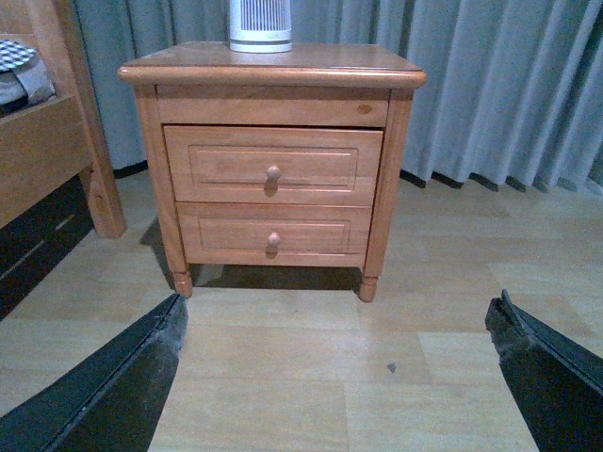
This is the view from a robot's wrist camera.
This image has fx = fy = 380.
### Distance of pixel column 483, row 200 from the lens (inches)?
Looks like 51.1 inches.

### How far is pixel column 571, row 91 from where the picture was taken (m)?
It's 1.154 metres away.

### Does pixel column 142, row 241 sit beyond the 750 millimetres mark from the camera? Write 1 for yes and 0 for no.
1

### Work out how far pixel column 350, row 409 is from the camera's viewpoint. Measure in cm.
Roughly 61.2 centimetres from the viewpoint.

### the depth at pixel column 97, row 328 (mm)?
The depth is 744 millimetres.

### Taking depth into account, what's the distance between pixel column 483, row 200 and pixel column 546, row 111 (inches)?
About 12.8 inches, straight-line.

